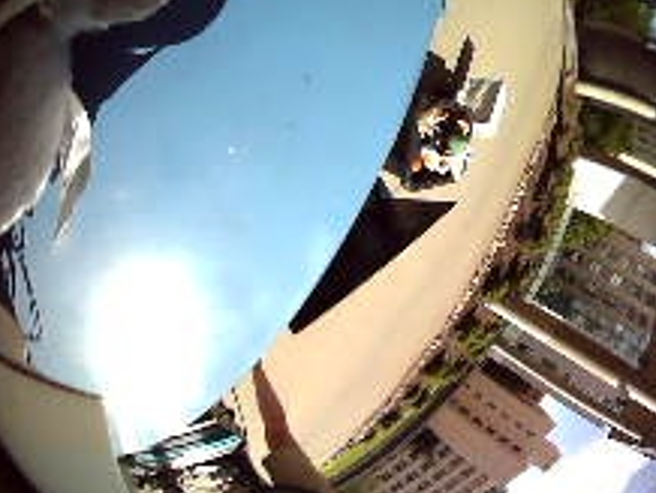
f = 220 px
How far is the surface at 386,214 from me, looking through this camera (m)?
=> 0.488 meters.
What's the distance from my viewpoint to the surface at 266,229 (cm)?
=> 11.8 centimeters.
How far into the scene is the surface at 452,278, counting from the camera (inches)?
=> 113.2 inches.
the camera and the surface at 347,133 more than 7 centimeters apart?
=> Yes.
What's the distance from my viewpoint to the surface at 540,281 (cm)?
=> 541.4 centimeters.
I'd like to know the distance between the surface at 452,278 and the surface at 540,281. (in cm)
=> 563.6 centimeters.
